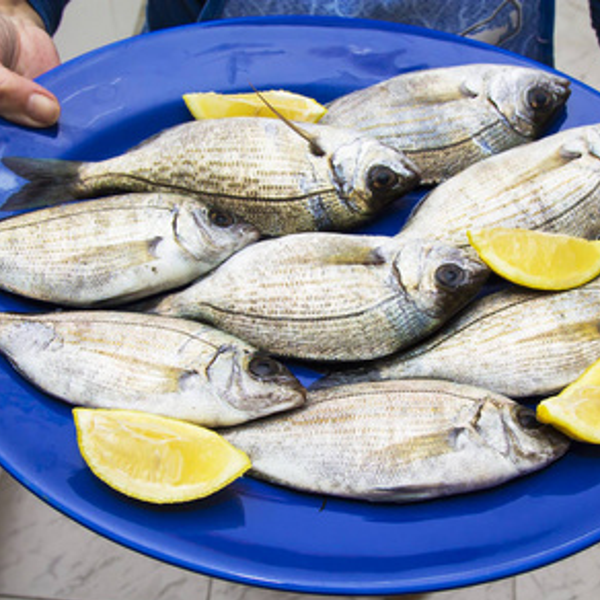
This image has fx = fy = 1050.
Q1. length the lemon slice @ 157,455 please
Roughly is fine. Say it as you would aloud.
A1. Eight centimetres.

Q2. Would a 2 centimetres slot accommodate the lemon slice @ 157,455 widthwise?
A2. No.

